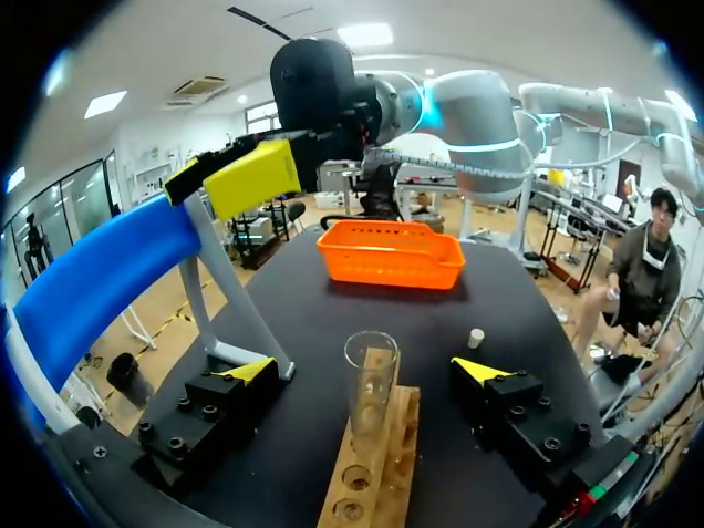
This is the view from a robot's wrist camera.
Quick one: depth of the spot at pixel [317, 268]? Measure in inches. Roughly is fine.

22 in, roughly.

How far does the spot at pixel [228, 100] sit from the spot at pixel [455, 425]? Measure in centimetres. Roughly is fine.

About 559 cm, straight-line.

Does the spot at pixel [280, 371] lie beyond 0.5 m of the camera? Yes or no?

no

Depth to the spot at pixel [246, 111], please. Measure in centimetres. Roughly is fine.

The depth is 475 cm.

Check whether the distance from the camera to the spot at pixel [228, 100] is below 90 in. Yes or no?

no

